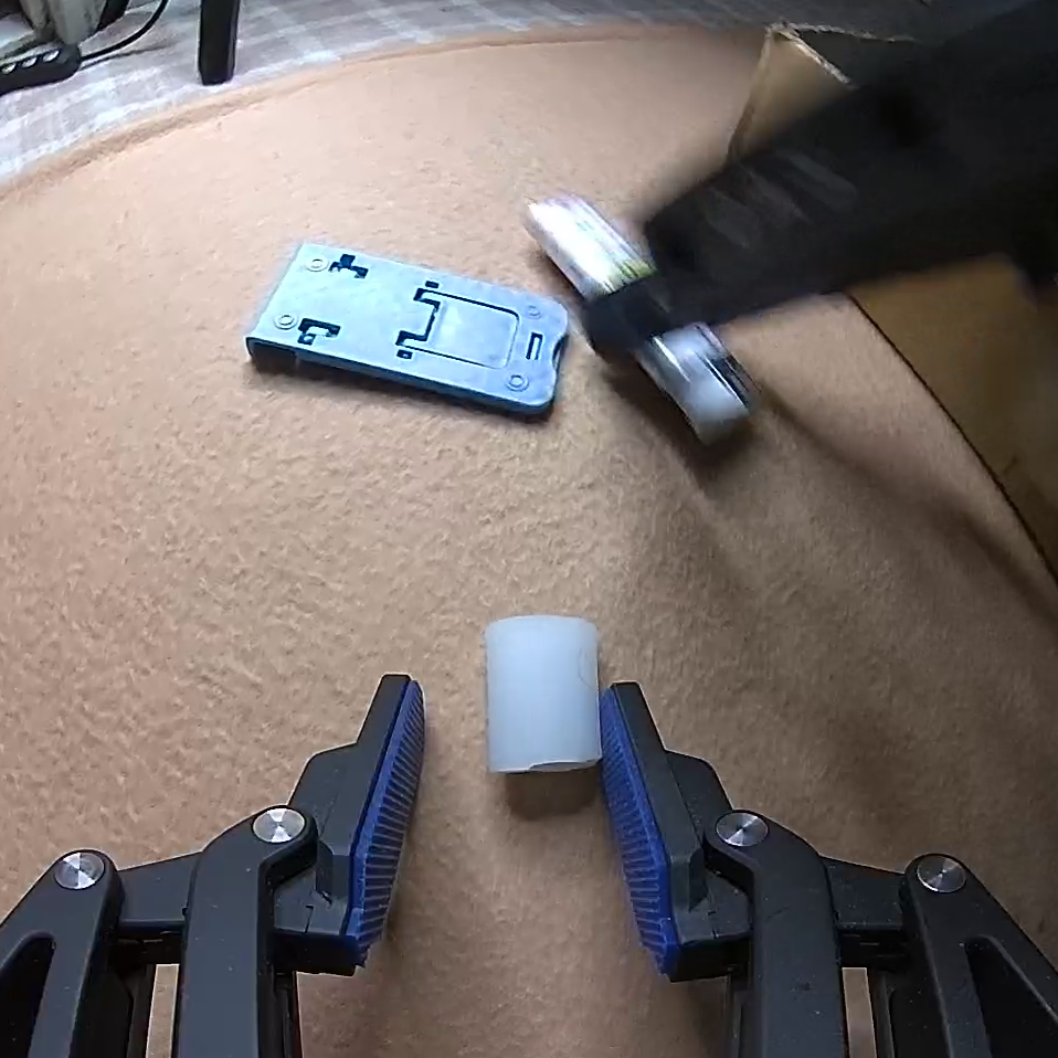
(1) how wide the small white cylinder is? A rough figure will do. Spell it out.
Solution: two centimetres
